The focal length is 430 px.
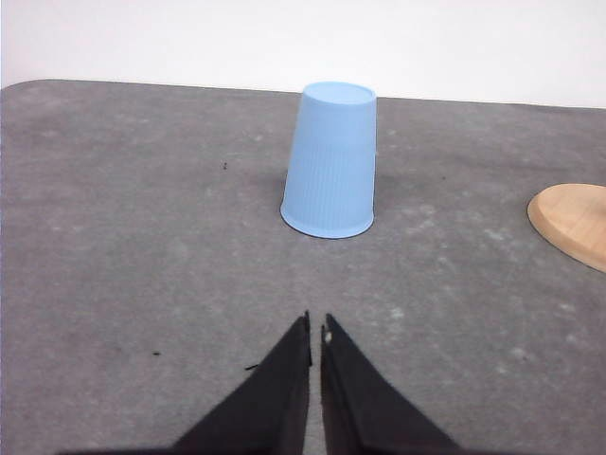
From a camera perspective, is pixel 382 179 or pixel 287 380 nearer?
pixel 287 380

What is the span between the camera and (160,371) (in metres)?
0.24

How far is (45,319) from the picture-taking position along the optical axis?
266mm

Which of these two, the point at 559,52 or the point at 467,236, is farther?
the point at 559,52

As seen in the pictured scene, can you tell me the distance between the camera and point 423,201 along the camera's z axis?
1.392 ft

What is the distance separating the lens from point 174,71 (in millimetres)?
674

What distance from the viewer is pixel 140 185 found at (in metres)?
0.41

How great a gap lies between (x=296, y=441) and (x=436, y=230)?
1.019ft

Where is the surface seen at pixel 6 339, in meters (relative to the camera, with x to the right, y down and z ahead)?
(-0.181, 0.066, 0.252)

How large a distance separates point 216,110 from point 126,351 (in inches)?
16.66

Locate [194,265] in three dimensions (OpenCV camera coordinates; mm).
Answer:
(-89, 29, 319)

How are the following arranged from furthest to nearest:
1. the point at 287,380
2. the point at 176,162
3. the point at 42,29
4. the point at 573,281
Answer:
the point at 42,29 → the point at 176,162 → the point at 573,281 → the point at 287,380

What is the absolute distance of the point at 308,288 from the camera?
1.003ft

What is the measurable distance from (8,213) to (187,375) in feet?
0.78

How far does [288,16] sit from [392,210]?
0.39 meters

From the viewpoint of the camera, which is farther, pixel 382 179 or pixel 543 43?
pixel 543 43

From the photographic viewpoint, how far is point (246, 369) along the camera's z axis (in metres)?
0.24

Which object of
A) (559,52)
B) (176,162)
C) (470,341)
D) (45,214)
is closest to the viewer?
(470,341)

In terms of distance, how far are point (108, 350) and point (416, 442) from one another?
0.751 ft

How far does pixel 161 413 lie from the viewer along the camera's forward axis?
0.22m

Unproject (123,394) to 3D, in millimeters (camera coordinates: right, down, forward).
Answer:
(-101, 88, 228)

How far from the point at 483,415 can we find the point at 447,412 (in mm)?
19

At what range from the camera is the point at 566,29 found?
65.8 centimetres
